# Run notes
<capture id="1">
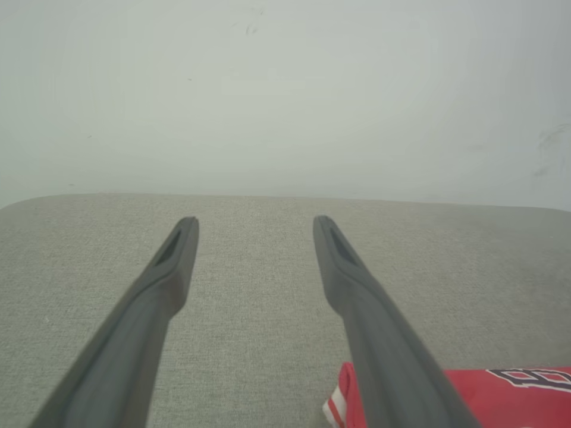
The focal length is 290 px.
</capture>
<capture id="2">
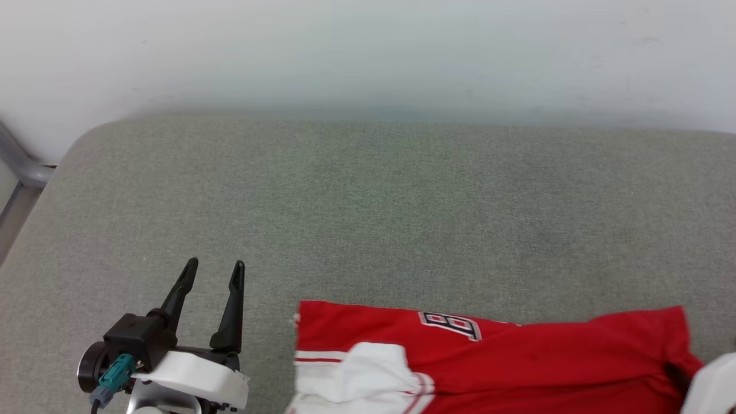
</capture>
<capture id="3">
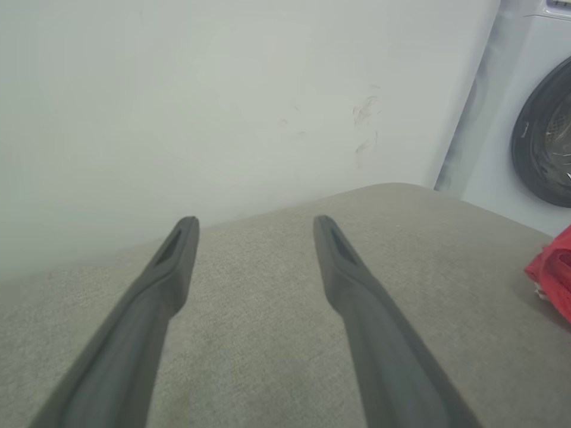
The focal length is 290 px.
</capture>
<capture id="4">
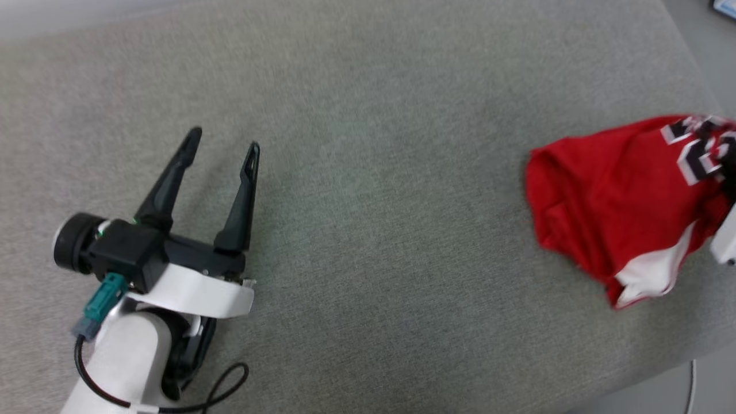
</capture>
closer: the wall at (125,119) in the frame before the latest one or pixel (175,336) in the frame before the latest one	Pixel (175,336) in the frame before the latest one
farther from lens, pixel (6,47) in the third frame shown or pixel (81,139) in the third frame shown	Pixel (81,139) in the third frame shown
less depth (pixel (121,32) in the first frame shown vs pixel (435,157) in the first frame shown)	Pixel (121,32) in the first frame shown
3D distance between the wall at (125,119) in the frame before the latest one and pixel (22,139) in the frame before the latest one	0.12m
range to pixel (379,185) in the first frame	0.71m
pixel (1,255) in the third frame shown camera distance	0.36m
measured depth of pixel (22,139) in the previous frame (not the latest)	0.33m
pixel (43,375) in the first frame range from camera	0.20m
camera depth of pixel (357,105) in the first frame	0.61m
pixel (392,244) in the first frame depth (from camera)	0.40m
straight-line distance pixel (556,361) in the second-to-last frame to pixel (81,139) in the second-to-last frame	0.55m
